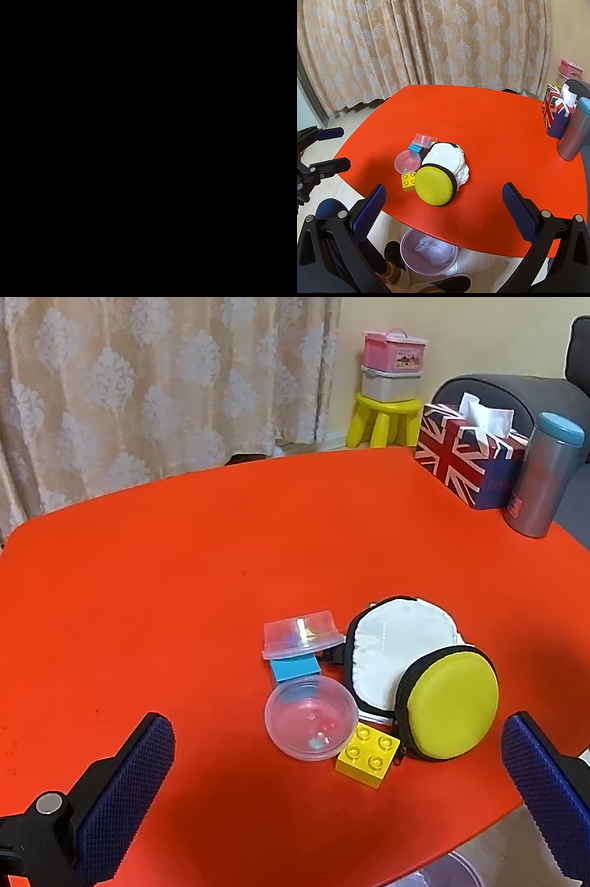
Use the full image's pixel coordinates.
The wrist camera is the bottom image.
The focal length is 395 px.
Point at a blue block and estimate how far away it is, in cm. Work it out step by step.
Location: (294, 670)
Opposite edges: (272, 672), (317, 661)
Size in pixels = sqrt((317 - 272)**2 + (672 - 661)**2) = 46 px
Physical size ~ 3.2 cm
Depth = focal length * physical size / size in pixels = 395 * 3.2 / 46 = 27.5 cm
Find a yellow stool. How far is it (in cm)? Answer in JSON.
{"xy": [384, 422], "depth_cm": 150.9}
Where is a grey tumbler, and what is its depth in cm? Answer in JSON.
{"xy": [544, 473], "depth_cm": 41.0}
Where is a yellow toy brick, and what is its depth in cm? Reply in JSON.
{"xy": [368, 755], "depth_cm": 23.6}
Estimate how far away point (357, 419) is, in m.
1.570
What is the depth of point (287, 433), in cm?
139.0
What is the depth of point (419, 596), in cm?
37.0
